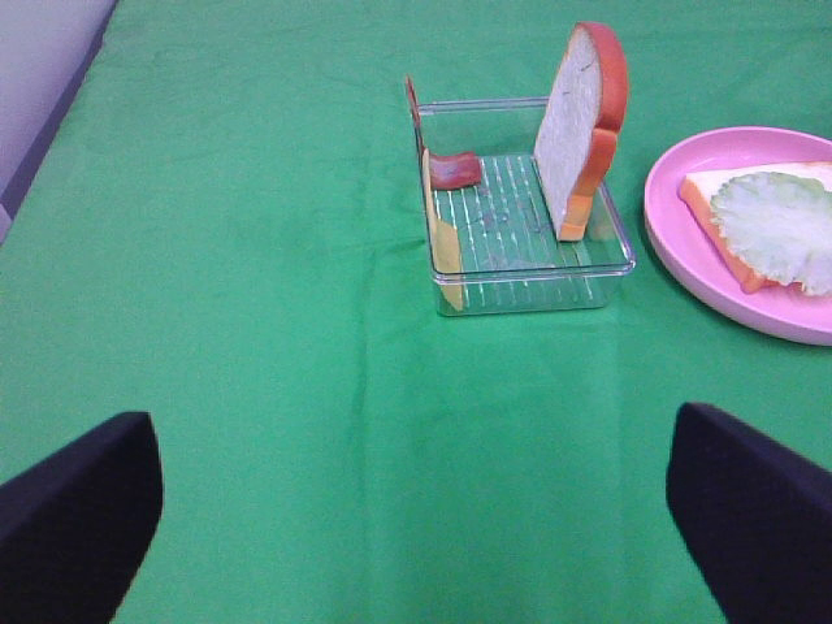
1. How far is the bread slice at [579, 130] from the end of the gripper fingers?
36.7 cm.
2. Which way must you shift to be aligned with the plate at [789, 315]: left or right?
Right.
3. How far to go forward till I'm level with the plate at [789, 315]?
29.5 cm.
